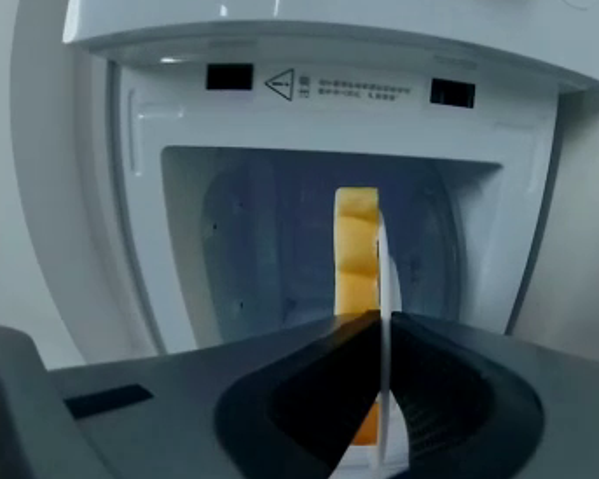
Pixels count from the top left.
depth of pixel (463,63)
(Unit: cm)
Roughly 7.8 cm

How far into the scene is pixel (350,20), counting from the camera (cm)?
Roughly 6.5 cm

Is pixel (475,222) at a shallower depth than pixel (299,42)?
No

